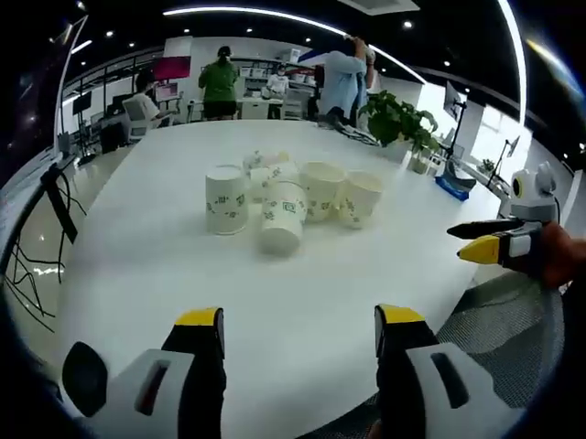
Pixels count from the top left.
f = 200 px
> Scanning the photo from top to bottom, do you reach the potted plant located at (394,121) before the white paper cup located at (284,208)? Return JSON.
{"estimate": "yes"}
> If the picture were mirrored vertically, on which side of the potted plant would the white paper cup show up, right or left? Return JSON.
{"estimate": "left"}
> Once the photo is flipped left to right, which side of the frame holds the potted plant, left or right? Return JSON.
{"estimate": "left"}
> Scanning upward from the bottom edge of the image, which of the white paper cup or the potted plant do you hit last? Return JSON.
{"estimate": "the potted plant"}
